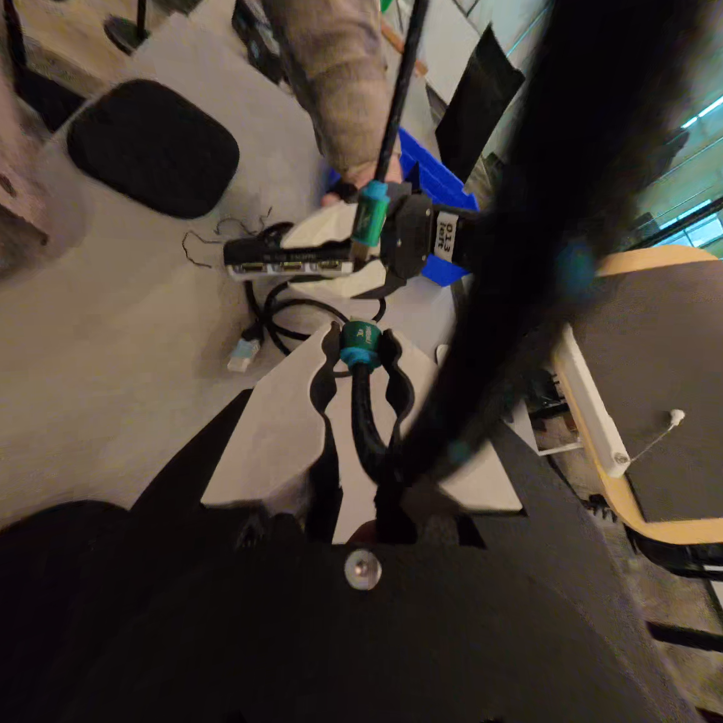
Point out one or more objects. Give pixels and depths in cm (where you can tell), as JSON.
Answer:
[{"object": "switch", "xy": [273, 260], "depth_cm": 21.1}, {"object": "blue collar", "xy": [361, 358], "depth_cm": 13.3}, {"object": "blue bin", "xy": [434, 180], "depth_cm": 61.2}, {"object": "loose pale connector", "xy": [244, 352], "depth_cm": 28.2}, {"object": "thick blurred cable", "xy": [548, 196]}]

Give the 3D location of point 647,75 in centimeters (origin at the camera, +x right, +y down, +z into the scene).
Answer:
(3.3, -3.3, 3.5)

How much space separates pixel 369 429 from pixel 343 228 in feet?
0.56

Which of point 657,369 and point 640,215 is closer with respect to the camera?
point 657,369

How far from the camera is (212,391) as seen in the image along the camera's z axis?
0.885ft

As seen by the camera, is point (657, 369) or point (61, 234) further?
point (657, 369)

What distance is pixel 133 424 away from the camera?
0.23m

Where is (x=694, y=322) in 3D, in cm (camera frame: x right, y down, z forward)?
(39.5, -4.7, 36.0)

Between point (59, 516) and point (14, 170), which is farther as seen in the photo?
point (14, 170)

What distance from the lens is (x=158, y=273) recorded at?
28.3 cm

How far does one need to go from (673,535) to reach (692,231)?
5.82m

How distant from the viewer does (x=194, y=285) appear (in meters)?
0.30

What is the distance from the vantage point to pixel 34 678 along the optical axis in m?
0.15

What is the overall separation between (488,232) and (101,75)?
72.31 inches

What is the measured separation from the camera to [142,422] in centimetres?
23.1

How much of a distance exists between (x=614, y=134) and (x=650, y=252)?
1.732 ft

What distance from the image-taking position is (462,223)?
0.25 meters

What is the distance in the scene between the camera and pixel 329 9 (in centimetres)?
23.8
